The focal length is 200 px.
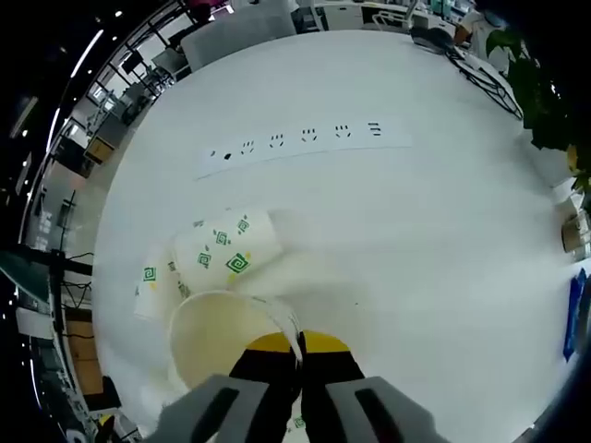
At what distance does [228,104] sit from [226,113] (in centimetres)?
3.0

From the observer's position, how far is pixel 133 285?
23.4 centimetres

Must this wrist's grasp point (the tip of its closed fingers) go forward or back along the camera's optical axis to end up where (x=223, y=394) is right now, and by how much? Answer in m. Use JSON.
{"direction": "back", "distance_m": 0.082}

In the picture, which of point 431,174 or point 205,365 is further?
point 431,174

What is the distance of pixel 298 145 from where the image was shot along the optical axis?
21.8 centimetres

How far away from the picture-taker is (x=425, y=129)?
0.183m

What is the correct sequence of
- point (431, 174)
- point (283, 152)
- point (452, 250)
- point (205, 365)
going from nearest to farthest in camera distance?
point (205, 365), point (452, 250), point (431, 174), point (283, 152)

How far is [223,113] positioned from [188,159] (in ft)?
0.361

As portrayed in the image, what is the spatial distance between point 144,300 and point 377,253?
229 mm

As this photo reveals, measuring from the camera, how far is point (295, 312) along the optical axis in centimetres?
16.7

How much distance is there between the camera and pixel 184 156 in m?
0.279

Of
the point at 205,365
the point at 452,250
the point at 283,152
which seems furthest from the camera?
the point at 283,152

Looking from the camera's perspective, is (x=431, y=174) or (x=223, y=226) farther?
(x=431, y=174)

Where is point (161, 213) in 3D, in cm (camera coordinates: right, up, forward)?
(-21.5, 3.5, 25.4)

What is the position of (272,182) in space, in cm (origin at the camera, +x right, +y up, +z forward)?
(-2.6, 6.0, 21.2)

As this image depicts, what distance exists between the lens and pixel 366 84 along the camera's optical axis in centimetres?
22.9

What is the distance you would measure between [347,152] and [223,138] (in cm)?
19.0

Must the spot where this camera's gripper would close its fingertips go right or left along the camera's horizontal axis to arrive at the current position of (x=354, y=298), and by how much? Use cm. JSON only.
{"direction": "right", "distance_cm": 3.9}

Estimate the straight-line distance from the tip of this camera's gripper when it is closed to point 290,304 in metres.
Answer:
0.046

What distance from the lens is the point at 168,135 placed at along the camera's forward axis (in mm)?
333

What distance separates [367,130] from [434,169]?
0.308ft

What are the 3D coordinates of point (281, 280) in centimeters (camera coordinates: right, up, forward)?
(-1.4, -4.2, 17.9)

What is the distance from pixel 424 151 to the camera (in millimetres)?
176

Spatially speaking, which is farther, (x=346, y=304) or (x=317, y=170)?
(x=317, y=170)

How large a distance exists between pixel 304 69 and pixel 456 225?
37.5 centimetres

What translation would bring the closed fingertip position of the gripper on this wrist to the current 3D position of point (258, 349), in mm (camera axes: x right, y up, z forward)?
(-31, -2, -43)

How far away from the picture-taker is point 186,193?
0.247m
